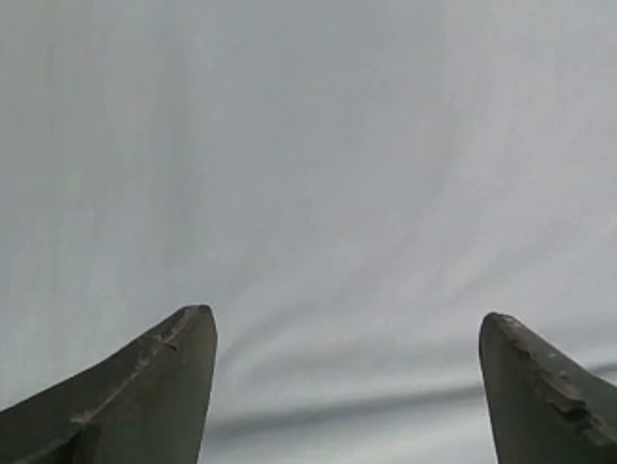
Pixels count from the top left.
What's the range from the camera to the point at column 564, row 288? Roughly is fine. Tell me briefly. Estimated at 36 centimeters.
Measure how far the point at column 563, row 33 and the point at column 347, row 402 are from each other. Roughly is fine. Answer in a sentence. That's roughly 21 centimeters.
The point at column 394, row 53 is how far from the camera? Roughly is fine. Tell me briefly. Maybe 33 centimeters.
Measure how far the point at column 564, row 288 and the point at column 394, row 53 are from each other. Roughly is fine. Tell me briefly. ~15 centimeters
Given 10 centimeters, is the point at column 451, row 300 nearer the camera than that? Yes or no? No
